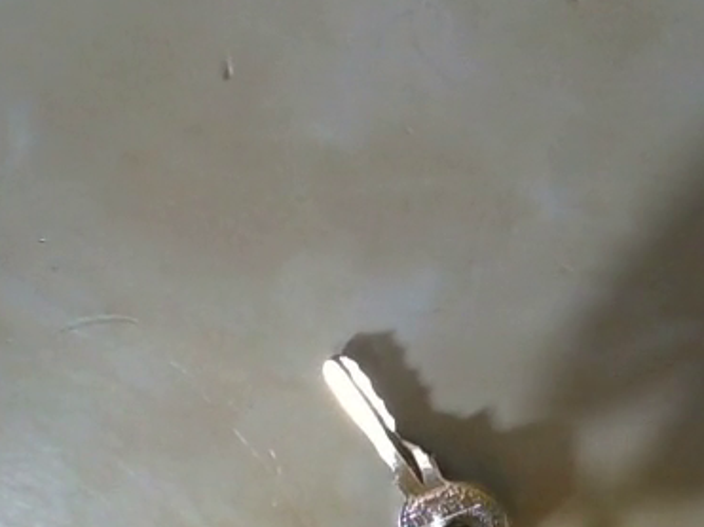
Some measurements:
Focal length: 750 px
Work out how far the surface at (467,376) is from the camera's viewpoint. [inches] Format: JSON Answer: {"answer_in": 3.7}
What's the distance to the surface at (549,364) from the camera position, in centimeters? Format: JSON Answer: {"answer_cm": 9.2}
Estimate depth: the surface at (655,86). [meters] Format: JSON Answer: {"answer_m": 0.082}
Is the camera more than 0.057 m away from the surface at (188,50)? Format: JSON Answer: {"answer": true}
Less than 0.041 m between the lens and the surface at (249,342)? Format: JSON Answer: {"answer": false}
